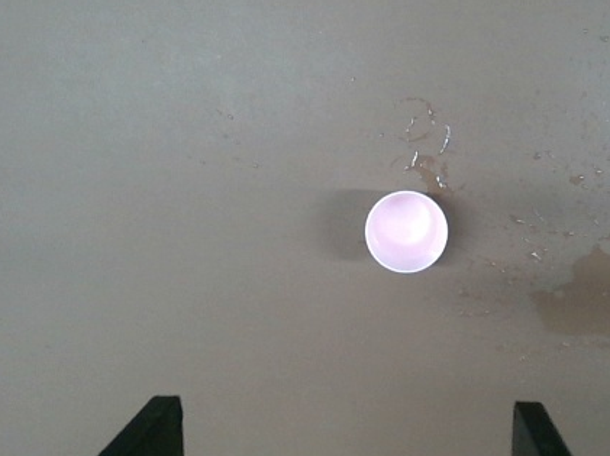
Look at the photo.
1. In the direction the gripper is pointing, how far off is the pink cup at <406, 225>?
around 43.1 centimetres
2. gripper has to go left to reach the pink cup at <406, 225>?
no
